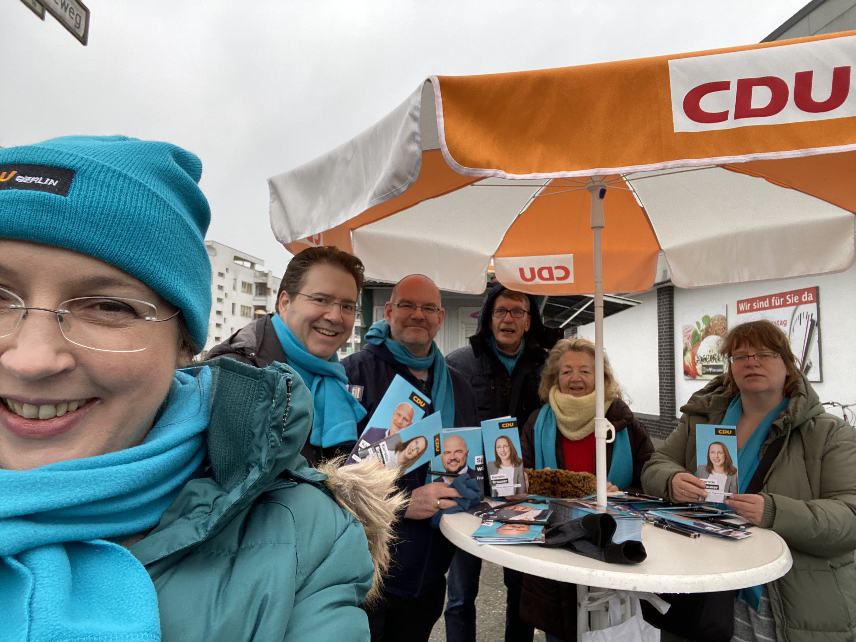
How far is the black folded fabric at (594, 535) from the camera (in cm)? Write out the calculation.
Opposite edges: (546, 527), (646, 553)
Physical size parallel to the image plane ≈ 36.0 cm
Size in pixels = √((646 − 546)² + (553 − 527)²) = 103 px
Focal length ≈ 480 px
Depth = focal length × physical size / size in pixels = 480 × 36.0 / 103 = 167.8 cm
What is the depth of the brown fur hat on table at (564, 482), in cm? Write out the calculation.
Opposite edges: (527, 482), (595, 482)
Physical size parallel to the image plane ≈ 35.2 cm
Size in pixels = 595 − 527 = 68 px
Depth = focal length × physical size / size in pixels = 480 × 35.2 / 68 = 248.5 cm
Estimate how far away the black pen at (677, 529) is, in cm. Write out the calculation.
Opposite edges: (652, 521), (699, 537)
Physical size parallel to the image plane ≈ 20.0 cm
Size in pixels = √((699 − 652)² + (537 − 521)²) = 50 px
Depth = focal length × physical size / size in pixels = 480 × 20.0 / 50 = 192.0 cm
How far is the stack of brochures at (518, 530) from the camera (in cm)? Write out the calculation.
Opposite edges: (481, 515), (552, 512)
Physical size parallel to the image plane ≈ 29.6 cm
Size in pixels = √((552 − 481)² + (515 − 512)²) = 71 px
Depth = focal length × physical size / size in pixels = 480 × 29.6 / 71 = 200.1 cm
